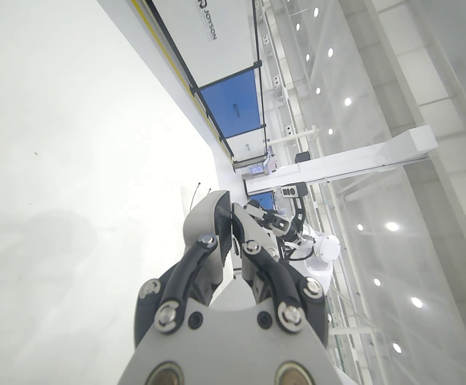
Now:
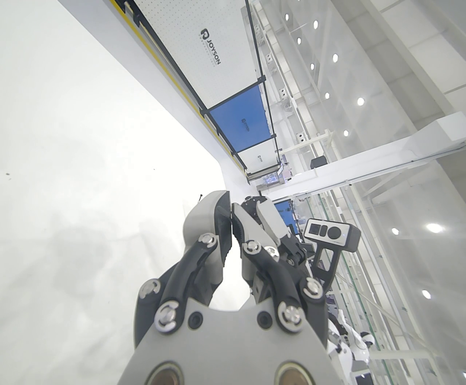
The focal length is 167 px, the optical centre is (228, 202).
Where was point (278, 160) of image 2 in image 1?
[265, 151]
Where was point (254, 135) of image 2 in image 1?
[244, 122]
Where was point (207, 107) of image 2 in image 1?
[198, 85]
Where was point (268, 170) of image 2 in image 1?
[255, 160]
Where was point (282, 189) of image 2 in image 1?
[266, 180]
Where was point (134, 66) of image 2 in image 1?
[123, 29]
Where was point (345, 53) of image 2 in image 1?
[340, 49]
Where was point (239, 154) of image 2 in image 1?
[227, 140]
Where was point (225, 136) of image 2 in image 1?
[214, 119]
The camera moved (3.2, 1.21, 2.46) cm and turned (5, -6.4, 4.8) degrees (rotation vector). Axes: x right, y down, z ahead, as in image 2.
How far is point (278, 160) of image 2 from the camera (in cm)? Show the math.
Match in image 1: (265, 151)
Lens distortion: small
Without the rotation = (265, 151) rotated by (-5, 6.4, -4.8) degrees = (280, 162)
Parallax in x = 280 - 278 = 2 px, too small to triangulate
Depth ≈ 402.1 cm
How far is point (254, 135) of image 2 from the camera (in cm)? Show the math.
Match in image 1: (244, 122)
Lens distortion: small
Without the rotation = (244, 122) rotated by (-5, 6.4, -4.8) degrees = (256, 136)
Parallax in x = 256 - 254 = 2 px, too small to triangulate
Depth ≈ 305.9 cm
